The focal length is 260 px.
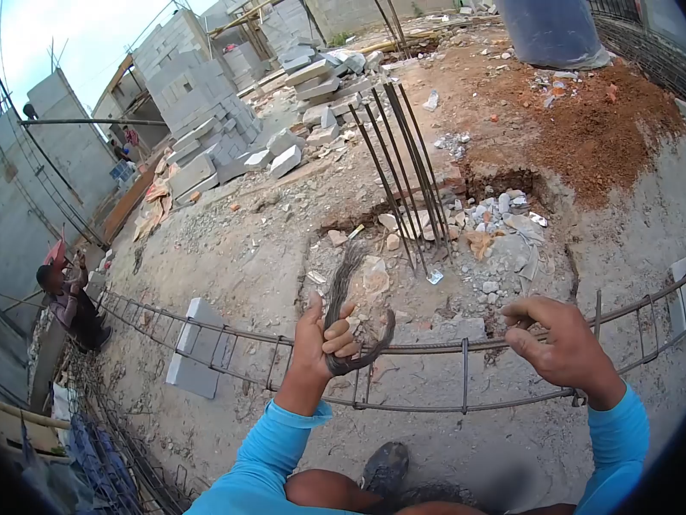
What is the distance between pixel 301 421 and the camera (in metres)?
0.34

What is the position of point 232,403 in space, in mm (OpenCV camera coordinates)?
(-403, 572, 828)

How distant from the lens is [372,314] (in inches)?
36.12

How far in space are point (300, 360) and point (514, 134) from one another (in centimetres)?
123.4

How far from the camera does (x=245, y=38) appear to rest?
432.9cm

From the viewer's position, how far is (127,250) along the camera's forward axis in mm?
2138

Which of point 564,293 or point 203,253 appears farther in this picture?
point 203,253

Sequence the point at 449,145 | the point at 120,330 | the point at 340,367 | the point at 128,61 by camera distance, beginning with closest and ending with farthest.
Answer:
the point at 340,367, the point at 449,145, the point at 120,330, the point at 128,61

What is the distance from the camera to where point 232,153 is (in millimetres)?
2157

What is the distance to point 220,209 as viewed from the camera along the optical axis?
5.518 feet

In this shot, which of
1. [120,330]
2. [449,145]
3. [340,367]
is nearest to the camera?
[340,367]

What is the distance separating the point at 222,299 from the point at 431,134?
1.36 meters

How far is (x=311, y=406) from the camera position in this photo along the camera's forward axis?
13.89 inches

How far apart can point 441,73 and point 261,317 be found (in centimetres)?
210.9

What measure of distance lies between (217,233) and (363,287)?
40.50 inches

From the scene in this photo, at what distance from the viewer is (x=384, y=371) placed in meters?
0.70

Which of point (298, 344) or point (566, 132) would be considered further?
point (566, 132)

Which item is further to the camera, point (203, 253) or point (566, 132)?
point (203, 253)

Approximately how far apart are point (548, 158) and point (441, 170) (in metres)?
0.49

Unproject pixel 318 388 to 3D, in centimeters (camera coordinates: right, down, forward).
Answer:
(-3.3, 19.2, 34.8)

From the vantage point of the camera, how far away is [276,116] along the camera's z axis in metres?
2.68

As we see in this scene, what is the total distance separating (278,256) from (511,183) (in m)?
1.04

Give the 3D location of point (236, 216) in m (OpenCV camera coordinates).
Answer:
(-0.664, -0.243, 1.538)
